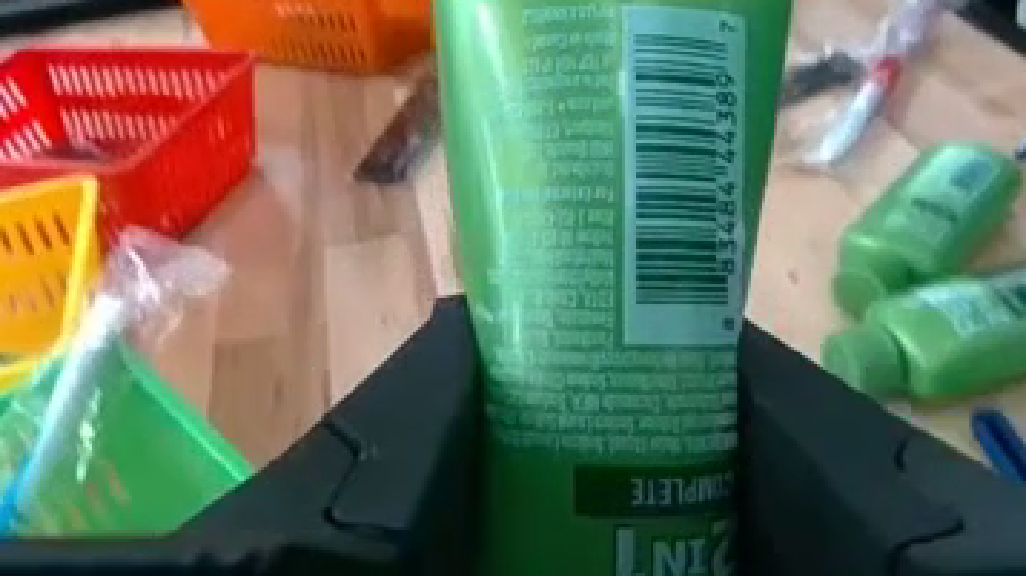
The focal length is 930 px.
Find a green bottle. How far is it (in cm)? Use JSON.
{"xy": [961, 336], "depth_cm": 32.1}
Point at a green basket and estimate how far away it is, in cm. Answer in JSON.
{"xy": [164, 468], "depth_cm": 30.4}
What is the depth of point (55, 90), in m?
0.60
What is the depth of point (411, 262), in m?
0.46
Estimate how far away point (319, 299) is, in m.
0.44
